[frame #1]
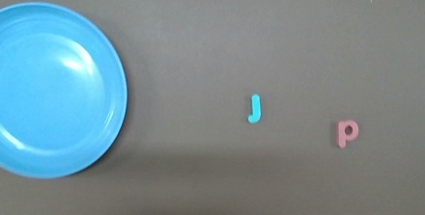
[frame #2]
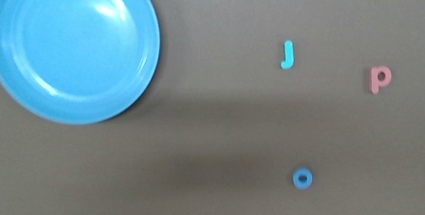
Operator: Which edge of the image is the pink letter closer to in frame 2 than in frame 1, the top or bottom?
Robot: top
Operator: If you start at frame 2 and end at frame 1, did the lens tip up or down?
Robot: up
